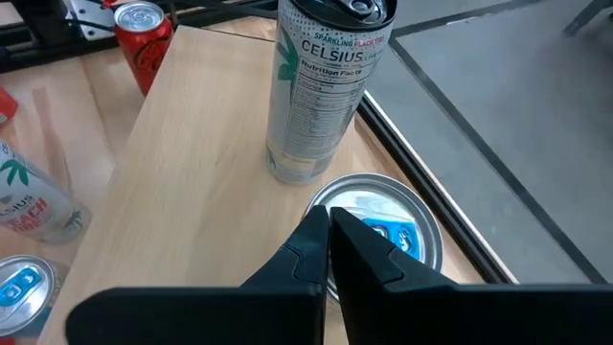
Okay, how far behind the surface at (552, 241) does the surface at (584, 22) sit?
0.73 m.
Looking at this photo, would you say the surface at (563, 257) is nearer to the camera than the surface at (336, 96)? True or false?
False.
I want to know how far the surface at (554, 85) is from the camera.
1.90 m.
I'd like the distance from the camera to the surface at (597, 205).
1.52 m.
